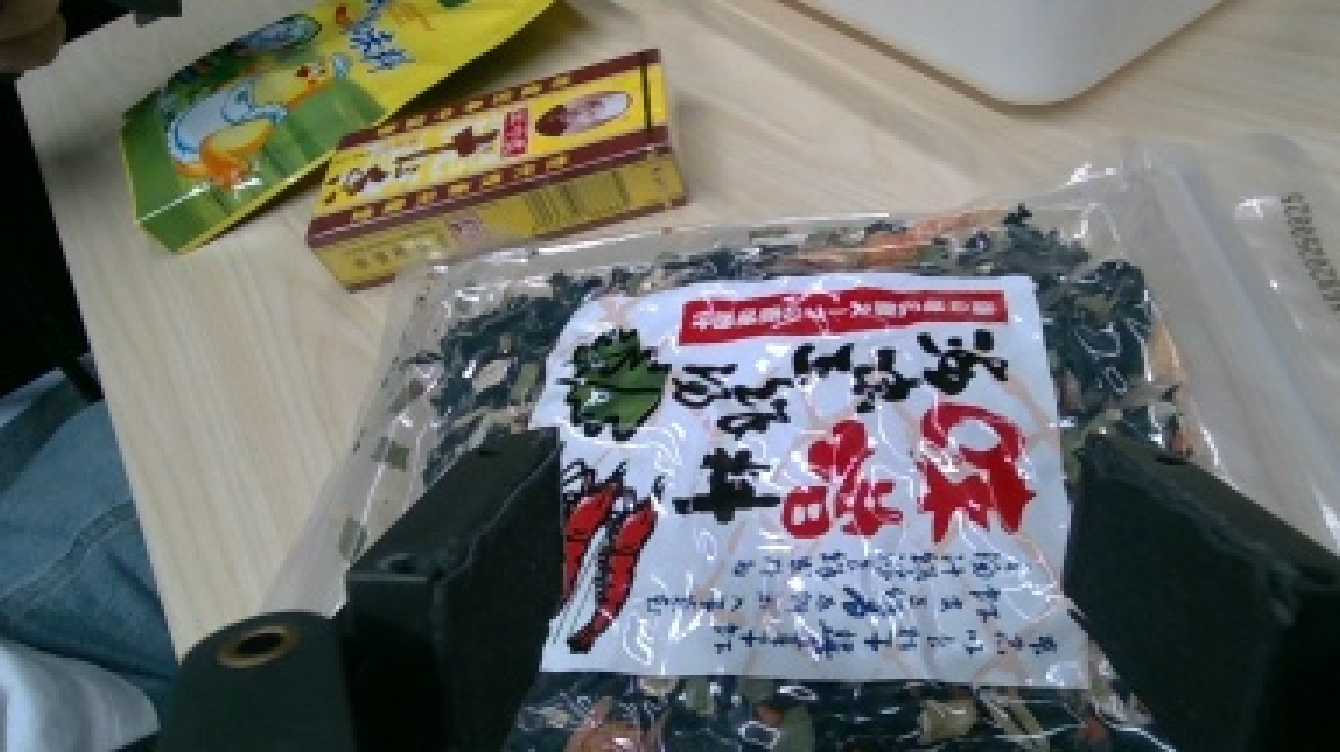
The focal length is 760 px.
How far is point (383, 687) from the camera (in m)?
0.066
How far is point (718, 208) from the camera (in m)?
0.242
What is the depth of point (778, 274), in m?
0.196
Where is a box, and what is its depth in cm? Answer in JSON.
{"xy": [537, 162], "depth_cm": 23.5}
